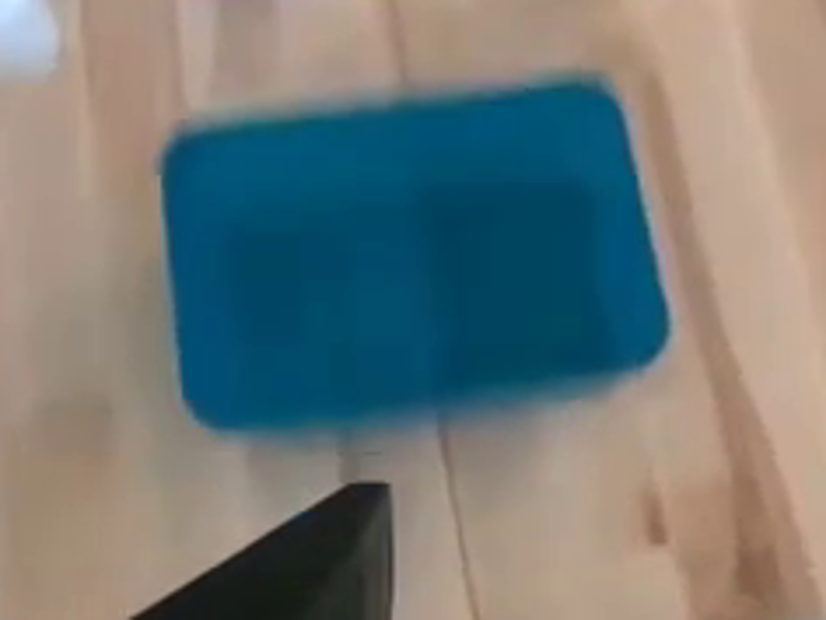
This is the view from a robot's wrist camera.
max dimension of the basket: 20.3 centimetres
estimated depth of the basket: 49.9 centimetres
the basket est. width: 12.7 centimetres
